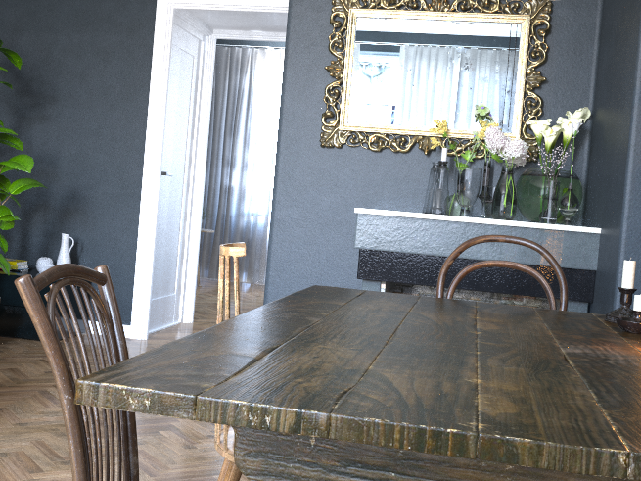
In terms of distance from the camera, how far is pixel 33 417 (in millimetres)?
3543

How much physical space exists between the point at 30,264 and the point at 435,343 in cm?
473

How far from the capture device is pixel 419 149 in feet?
13.9

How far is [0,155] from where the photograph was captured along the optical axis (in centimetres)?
585

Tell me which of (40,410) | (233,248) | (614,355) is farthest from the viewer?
(40,410)

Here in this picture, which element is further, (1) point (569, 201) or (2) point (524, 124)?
(2) point (524, 124)

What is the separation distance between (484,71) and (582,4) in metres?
0.54

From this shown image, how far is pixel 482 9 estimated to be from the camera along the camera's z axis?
4120 millimetres

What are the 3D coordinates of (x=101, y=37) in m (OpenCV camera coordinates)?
(-1.46, -1.35, 5.70)

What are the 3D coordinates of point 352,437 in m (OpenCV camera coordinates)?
(0.04, 0.22, 0.99)

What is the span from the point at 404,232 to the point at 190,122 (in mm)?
3147

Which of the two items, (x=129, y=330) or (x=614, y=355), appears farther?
(x=129, y=330)

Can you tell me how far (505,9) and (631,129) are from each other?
4.38 feet

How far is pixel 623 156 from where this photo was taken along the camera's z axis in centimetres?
310

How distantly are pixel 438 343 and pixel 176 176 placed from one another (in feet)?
15.8

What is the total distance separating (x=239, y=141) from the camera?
1029 centimetres

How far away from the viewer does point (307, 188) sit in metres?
4.32

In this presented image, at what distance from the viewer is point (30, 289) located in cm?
138

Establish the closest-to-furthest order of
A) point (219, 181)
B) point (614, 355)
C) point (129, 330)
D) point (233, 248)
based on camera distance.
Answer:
point (614, 355)
point (233, 248)
point (129, 330)
point (219, 181)

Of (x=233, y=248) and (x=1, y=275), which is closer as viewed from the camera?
(x=233, y=248)

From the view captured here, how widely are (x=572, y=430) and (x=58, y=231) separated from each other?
5.20 m

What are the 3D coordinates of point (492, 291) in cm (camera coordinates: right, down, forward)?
(71, 21, 360)

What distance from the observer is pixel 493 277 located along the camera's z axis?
3.60 m
